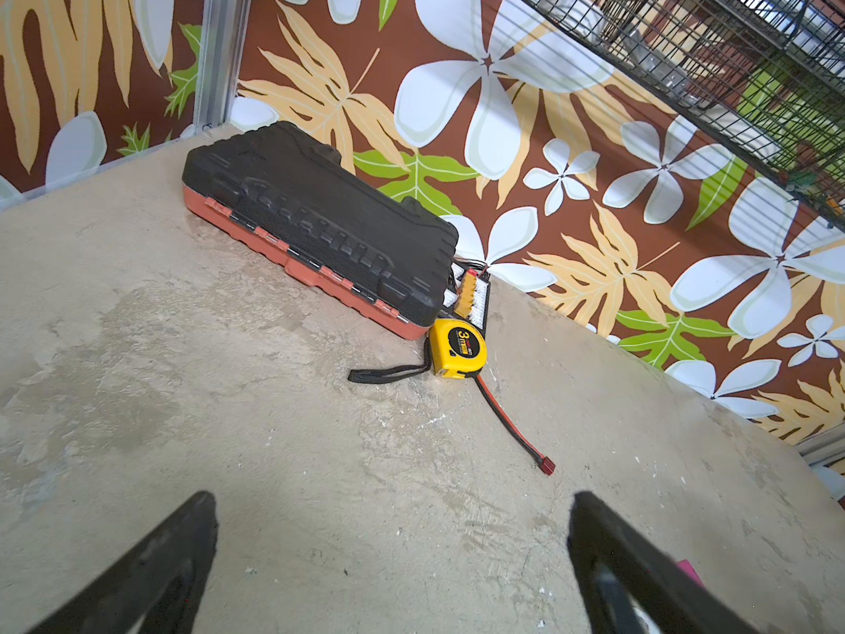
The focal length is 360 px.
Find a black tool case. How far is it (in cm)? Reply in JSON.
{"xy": [321, 228], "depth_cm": 32.5}
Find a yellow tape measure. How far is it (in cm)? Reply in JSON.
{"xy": [457, 348], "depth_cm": 35.2}
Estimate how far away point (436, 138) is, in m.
0.52
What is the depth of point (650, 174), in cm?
49.4
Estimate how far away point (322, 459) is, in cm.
24.5
